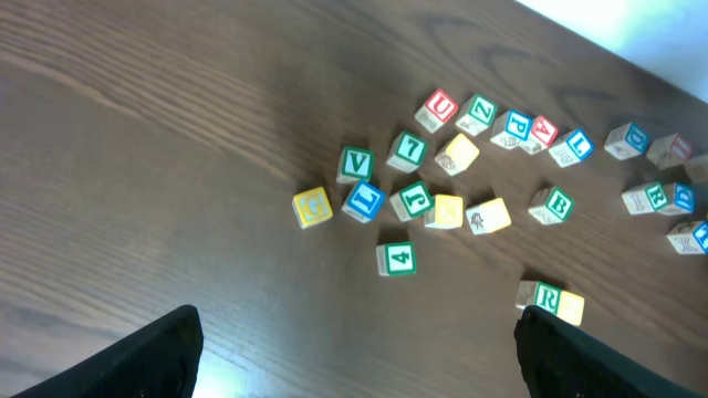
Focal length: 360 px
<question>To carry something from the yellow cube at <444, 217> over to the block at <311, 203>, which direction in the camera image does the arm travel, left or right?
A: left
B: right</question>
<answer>A: left</answer>
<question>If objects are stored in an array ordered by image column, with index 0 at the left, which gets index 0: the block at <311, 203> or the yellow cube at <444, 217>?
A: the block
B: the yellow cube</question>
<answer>A: the block</answer>
